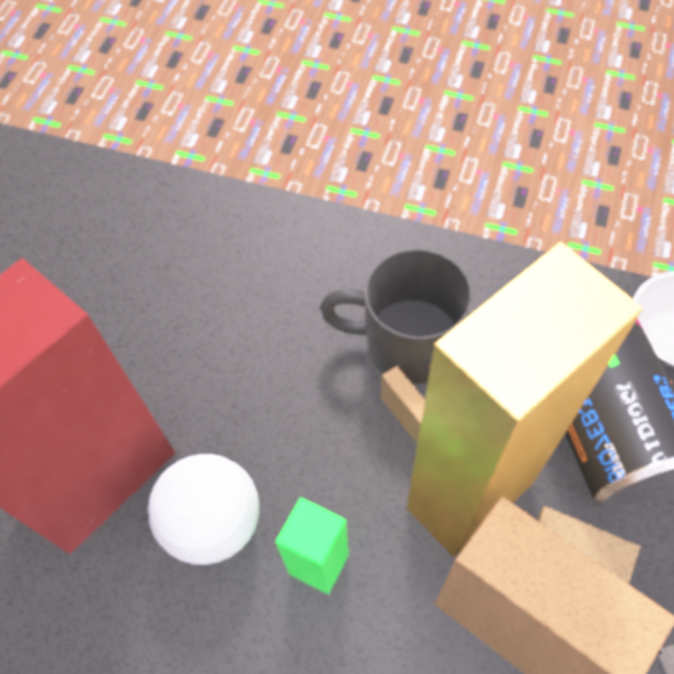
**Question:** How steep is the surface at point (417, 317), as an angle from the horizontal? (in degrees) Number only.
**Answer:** 0

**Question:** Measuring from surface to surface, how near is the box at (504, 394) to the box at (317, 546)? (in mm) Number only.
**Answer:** 49

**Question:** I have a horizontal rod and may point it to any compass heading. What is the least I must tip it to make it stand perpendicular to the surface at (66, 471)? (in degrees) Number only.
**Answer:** 0

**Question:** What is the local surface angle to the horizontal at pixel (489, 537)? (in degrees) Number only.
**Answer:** 0

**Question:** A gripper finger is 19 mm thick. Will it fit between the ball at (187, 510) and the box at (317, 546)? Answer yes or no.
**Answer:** yes

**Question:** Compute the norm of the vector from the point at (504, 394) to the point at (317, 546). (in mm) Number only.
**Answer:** 161

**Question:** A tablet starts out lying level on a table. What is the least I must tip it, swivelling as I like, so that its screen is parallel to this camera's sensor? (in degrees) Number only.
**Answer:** 31

